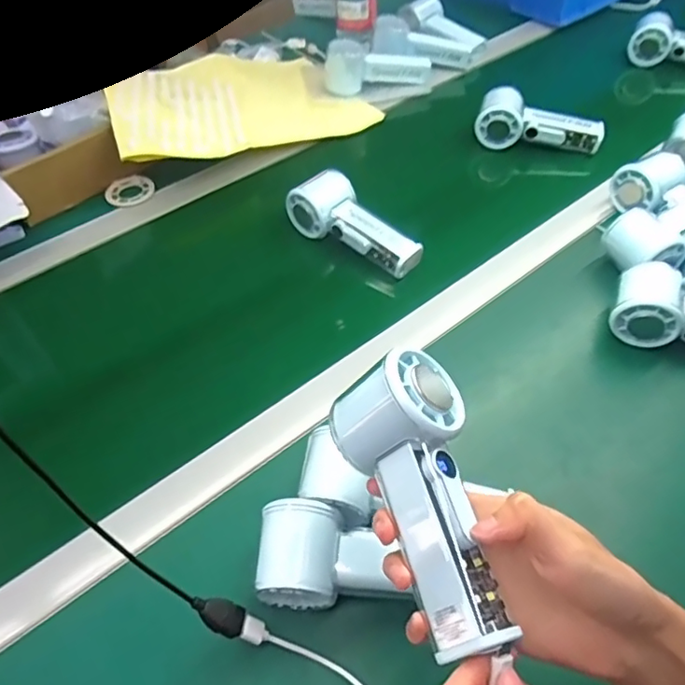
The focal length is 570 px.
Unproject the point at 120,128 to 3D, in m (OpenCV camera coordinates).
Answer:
(-0.255, -0.246, 0.650)

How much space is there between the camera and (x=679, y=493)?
18.95 inches

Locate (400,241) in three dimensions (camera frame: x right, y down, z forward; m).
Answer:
(0.061, -0.105, 0.589)

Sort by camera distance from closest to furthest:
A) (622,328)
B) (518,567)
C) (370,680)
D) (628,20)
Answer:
(518,567), (370,680), (622,328), (628,20)

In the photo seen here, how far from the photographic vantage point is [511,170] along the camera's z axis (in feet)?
2.550

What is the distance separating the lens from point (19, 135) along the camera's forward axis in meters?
0.665

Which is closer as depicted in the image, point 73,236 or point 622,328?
point 622,328

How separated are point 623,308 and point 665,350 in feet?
0.211

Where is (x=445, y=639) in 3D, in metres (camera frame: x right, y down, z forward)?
(0.047, 0.136, 0.258)

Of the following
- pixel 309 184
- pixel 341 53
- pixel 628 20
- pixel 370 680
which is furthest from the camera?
pixel 628 20

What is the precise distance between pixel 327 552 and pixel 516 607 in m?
0.132

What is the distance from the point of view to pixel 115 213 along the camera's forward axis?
2.224 ft

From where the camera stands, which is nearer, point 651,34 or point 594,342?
point 594,342

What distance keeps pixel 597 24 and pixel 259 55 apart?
2.181 ft

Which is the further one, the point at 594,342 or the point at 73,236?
the point at 73,236

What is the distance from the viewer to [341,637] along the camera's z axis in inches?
14.64

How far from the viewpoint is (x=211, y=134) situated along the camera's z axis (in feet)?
2.228

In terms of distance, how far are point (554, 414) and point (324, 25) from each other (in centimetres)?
80.6

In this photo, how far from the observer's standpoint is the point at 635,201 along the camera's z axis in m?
0.624

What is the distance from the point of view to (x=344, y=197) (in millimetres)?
616

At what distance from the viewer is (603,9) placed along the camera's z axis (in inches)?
41.60

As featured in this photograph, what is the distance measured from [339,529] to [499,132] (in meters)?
0.571

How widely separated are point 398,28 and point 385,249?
463 mm
